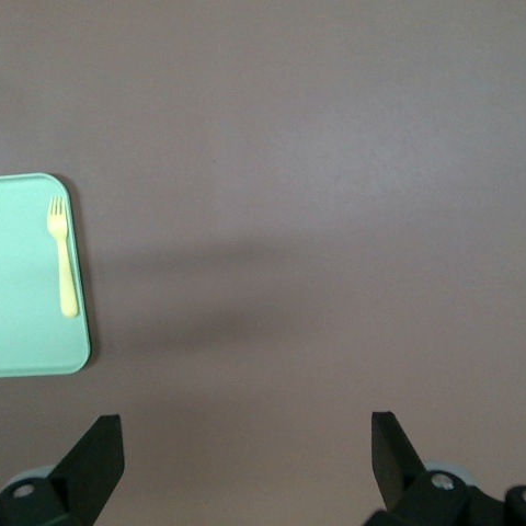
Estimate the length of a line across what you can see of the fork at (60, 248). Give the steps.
Physical size ≈ 15.6 cm
Edges: (54, 197), (68, 316)
Size in pixels = √((68 − 54)² + (316 − 197)²) = 120 px
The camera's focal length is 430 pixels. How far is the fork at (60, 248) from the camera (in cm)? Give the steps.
Distance from the camera = focal length × physical size / size in pixels = 430 × 15.6 / 120 = 55.9 cm
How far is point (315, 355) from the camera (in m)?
0.557
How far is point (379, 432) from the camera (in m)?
0.136
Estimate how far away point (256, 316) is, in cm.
55.4
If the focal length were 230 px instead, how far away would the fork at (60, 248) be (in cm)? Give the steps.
Distance from the camera = focal length × physical size / size in pixels = 230 × 15.6 / 120 = 29.9 cm
